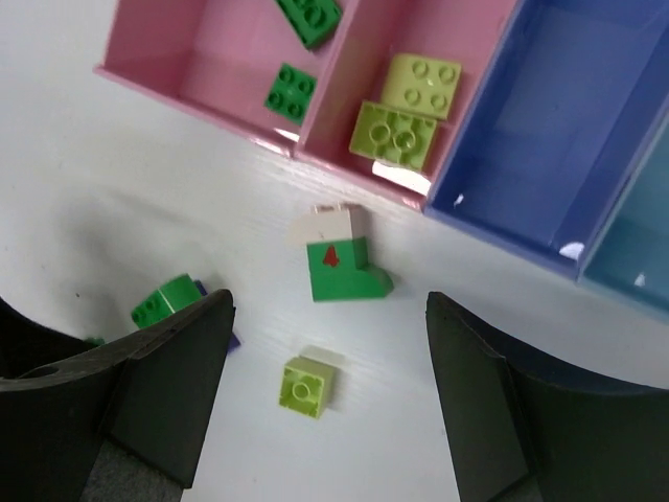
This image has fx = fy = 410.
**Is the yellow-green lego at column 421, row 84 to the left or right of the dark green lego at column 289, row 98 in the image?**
right

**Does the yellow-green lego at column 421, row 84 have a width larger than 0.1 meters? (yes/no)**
no

